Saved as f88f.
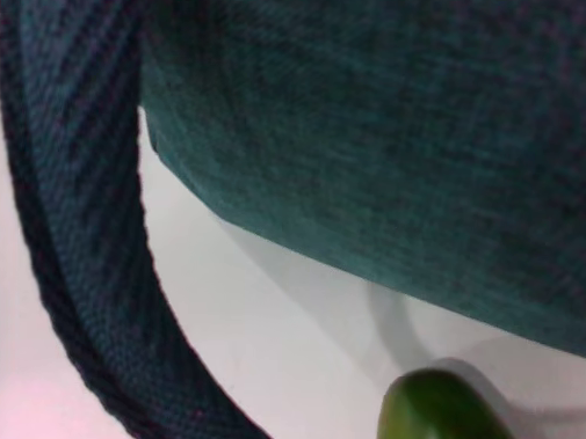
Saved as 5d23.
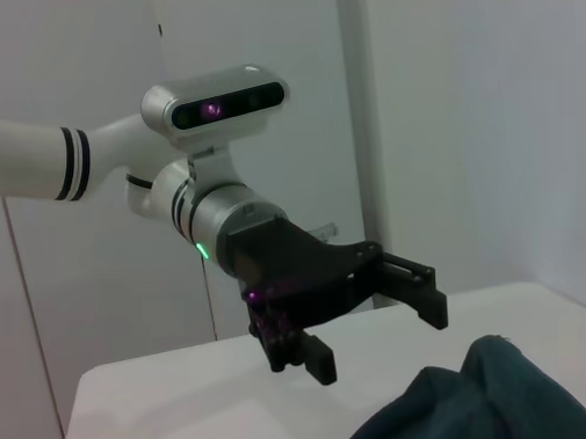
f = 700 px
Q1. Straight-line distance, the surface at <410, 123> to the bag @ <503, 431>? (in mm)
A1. 1006 mm

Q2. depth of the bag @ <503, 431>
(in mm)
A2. 277 mm

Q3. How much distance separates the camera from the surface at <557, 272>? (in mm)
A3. 858 mm

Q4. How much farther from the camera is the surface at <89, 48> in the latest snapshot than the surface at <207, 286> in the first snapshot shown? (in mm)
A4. 1098 mm

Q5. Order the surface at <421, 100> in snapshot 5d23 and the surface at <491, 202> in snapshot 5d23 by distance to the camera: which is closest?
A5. the surface at <491, 202> in snapshot 5d23

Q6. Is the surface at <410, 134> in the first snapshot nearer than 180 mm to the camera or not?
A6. yes

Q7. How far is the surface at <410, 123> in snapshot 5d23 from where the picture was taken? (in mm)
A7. 1242 mm

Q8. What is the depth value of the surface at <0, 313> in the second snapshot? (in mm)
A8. 1429 mm

